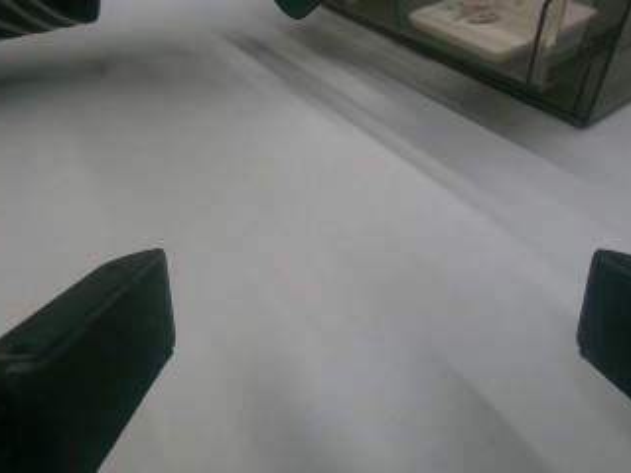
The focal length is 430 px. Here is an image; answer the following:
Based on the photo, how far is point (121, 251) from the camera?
0.180 m

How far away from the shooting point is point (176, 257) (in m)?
0.174

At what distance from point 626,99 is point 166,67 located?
0.898ft

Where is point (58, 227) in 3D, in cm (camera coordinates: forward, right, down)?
(19.6, -11.6, -0.4)

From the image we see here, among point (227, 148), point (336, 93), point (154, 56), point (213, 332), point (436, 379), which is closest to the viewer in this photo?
point (436, 379)

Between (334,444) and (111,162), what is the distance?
0.601ft

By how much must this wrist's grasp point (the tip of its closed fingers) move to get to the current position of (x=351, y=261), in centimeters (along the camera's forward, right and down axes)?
(4.8, 0.1, 0.3)

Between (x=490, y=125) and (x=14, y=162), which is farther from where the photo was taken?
(x=14, y=162)

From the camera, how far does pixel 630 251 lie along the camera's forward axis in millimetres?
145

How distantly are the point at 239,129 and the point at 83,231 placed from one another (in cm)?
9.2

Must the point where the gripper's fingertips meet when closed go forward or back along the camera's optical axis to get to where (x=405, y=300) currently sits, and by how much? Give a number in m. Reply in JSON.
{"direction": "forward", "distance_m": 0.034}

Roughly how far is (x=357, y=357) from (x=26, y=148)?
8.98 inches

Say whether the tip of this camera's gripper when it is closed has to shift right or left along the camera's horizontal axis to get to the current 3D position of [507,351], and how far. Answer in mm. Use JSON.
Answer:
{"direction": "right", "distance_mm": 46}

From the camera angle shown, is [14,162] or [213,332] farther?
[14,162]

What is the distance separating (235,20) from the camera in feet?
1.119

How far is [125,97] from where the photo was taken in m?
0.274

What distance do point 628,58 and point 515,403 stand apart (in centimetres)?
15.5

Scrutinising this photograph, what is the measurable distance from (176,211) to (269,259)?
0.181ft

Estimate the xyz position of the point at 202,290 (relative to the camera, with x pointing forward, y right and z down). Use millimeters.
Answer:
(161, -42, 20)

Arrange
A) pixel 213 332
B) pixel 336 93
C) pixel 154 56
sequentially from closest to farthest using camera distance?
pixel 213 332, pixel 336 93, pixel 154 56

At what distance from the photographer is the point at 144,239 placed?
0.601ft

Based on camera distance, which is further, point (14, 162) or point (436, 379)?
point (14, 162)

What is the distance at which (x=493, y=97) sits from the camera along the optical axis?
0.721 feet

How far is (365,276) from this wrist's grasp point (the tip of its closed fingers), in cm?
4.4

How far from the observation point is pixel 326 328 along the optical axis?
5.61 inches

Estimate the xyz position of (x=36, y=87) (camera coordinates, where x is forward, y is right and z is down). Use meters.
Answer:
(0.302, -0.194, -0.104)

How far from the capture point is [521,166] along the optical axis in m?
0.182
